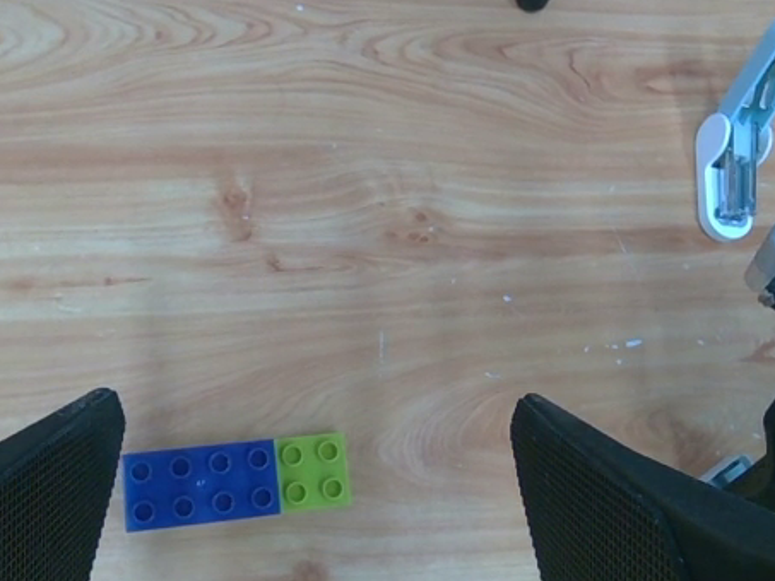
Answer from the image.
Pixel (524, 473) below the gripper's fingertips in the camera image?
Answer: Yes
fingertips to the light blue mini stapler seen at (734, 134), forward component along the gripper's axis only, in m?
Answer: 0.242 meters
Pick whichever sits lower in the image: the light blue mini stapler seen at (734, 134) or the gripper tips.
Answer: The gripper tips
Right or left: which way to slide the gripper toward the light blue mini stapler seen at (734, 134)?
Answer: Right
